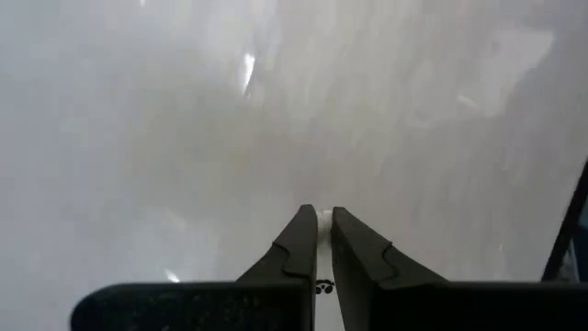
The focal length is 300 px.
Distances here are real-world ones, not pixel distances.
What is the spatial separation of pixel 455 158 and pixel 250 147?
0.115 metres

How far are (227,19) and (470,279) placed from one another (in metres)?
0.205

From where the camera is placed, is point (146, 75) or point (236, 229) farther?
point (236, 229)

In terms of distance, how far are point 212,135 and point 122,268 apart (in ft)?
0.215

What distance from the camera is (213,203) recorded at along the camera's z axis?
127mm

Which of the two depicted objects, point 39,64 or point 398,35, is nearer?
point 39,64

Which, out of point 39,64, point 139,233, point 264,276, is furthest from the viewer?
point 139,233

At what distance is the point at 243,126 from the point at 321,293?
9.3 cm

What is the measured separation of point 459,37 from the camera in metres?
0.150

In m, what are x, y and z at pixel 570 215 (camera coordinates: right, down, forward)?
(0.196, 0.034, 0.212)

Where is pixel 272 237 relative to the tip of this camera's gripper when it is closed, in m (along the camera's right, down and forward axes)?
(-0.021, 0.013, 0.030)

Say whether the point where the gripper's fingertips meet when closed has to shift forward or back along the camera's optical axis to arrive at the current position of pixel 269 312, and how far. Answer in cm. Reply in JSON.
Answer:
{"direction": "back", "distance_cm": 7.4}

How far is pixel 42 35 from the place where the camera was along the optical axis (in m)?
0.097

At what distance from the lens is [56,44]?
99 millimetres

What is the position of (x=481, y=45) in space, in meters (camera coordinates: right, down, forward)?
(0.098, -0.065, 0.156)

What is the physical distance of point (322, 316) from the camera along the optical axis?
15.6cm

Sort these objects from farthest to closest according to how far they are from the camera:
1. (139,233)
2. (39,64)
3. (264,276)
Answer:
(139,233), (39,64), (264,276)

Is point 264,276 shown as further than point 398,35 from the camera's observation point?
No

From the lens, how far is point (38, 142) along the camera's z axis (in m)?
0.103

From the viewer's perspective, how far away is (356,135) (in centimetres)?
14.3

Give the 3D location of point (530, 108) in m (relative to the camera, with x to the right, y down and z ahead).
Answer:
(0.141, -0.037, 0.177)

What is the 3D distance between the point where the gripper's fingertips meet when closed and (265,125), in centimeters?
4.8

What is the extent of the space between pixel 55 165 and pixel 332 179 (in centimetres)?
11.0

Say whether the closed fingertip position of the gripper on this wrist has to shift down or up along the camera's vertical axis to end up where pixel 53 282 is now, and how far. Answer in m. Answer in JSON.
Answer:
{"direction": "down", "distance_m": 0.025}

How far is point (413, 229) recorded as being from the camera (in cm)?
16.6

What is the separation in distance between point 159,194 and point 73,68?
53 mm

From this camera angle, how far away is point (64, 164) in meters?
0.107
